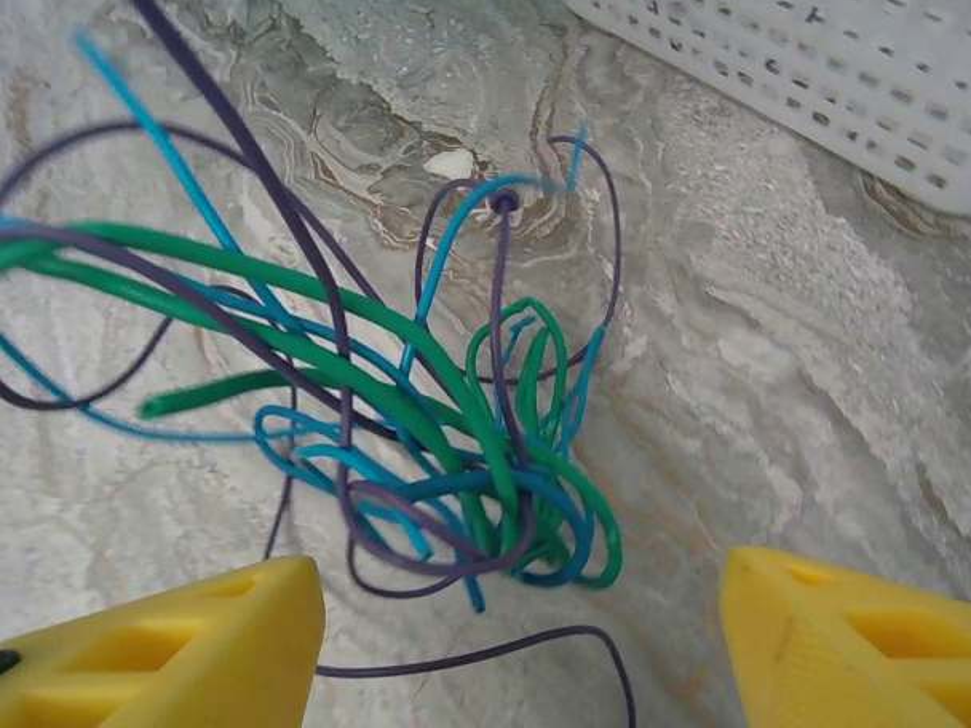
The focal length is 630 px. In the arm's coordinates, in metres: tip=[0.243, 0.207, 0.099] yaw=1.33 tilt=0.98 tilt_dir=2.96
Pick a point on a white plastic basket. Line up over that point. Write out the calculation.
White plastic basket: pixel (831, 58)
Spot straight below the gripper: (545, 637)
Error right in the image: about 0.094 m
Error up in the image: about 0.152 m
Image right, in the arm's axes = (cos(yaw), sin(yaw)) = (cos(1.33), sin(1.33)) = (0.238, 0.971)
Image up, in the arm's axes = (-sin(yaw), cos(yaw)) = (-0.971, 0.238)
Move = error right * image right + error up * image up = 0.094 * (0.238, 0.971) + 0.152 * (-0.971, 0.238) = (-0.125, 0.127) m
New position = tip + move = (0.243, 0.207) + (-0.125, 0.127) = (0.118, 0.334) m
Length of the move = sqrt((-0.125)^2 + 0.127^2) = 0.178 m
Lined up before moving (within 0.02 m)? 0.178 >= 0.02, so no
